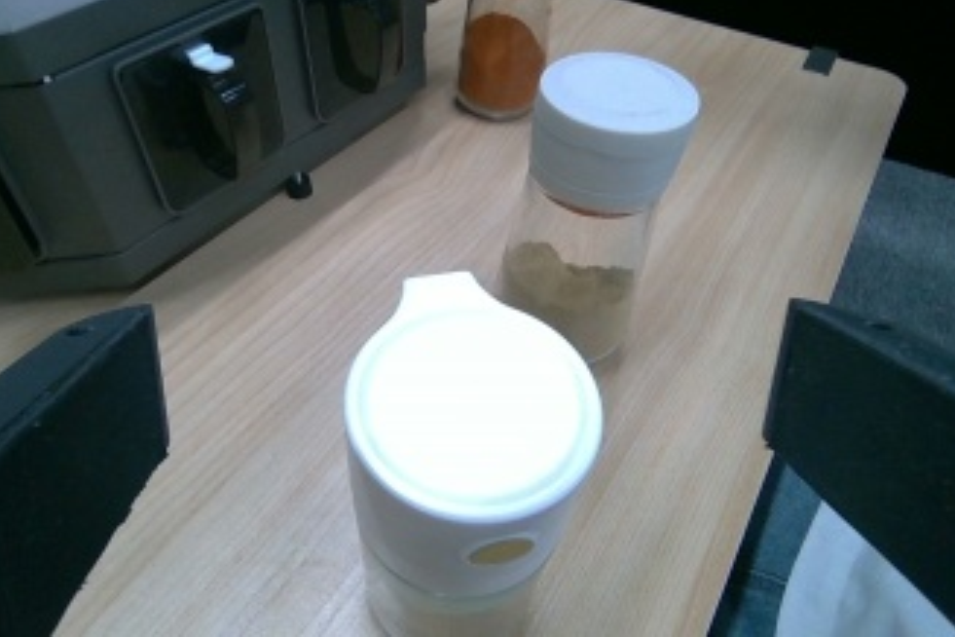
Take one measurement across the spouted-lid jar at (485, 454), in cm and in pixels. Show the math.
Actual size ≈ 6.2 cm
Endpoints: (348, 454), (597, 454)
Size in pixels = 597 - 348 = 249 px
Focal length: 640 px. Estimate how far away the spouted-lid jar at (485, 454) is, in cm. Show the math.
Distance = focal length × actual size / size in pixels = 640 × 6.2 / 249 = 15.9 cm
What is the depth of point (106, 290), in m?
0.358
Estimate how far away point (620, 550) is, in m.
0.258
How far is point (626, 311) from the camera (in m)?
0.299
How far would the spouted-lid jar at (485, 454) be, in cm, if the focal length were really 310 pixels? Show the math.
Distance = focal length × actual size / size in pixels = 310 × 6.2 / 249 = 7.7 cm
